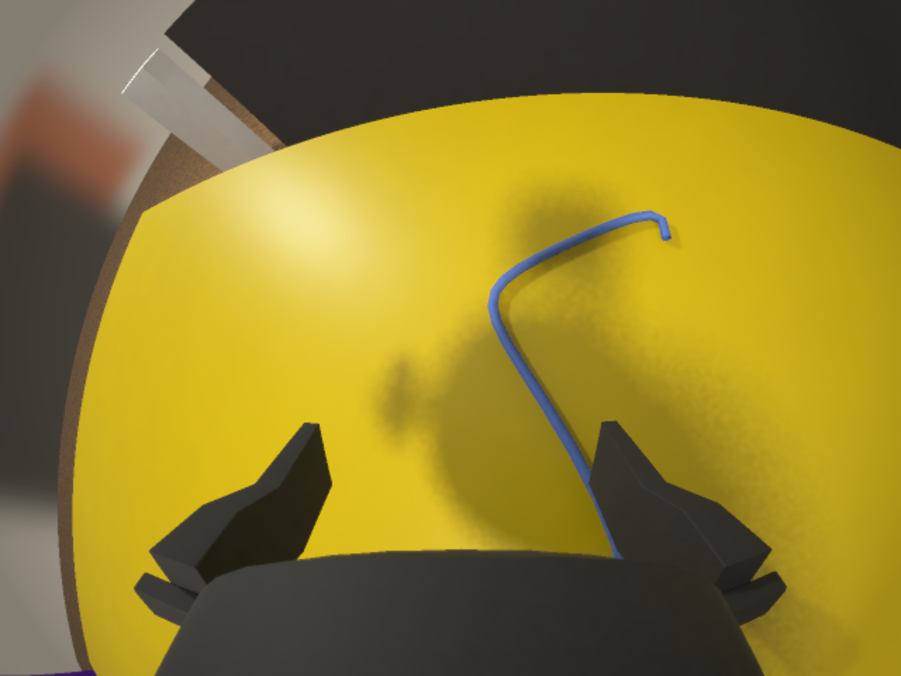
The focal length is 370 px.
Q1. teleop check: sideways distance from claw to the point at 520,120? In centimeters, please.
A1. right by 3.5 centimeters

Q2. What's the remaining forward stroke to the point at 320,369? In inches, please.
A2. around 3.3 inches

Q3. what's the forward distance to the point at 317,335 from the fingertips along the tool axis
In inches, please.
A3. around 3.9 inches

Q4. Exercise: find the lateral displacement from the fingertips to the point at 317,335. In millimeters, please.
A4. left by 79 millimeters

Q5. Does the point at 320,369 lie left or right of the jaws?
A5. left

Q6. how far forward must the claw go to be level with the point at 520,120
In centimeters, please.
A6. around 13.4 centimeters

